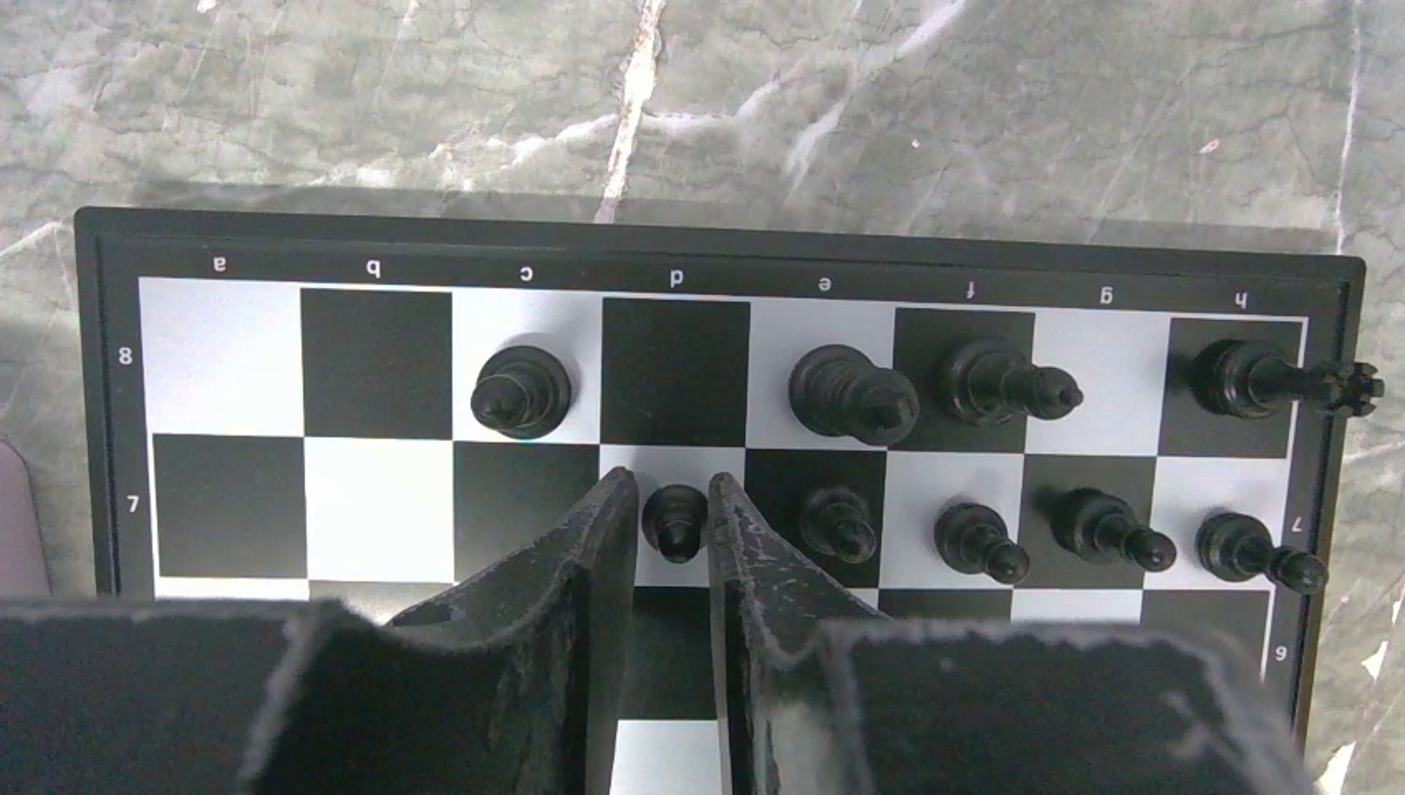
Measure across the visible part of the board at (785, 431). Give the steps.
Physical span ~ 28.0 cm
Endpoints: (84, 351), (1334, 495)
Span in the image = sqrt((1334 - 84)**2 + (495 - 351)**2) = 1258 px
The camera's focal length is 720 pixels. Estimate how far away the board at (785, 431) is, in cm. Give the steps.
Distance = focal length * physical span / span in the image = 720 * 28.0 / 1258 = 16.0 cm
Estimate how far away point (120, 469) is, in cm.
15.1
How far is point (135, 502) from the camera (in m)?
0.152
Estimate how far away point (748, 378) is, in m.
0.156
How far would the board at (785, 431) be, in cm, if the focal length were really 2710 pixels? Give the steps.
Distance = focal length * physical span / span in the image = 2710 * 28.0 / 1258 = 60.3 cm
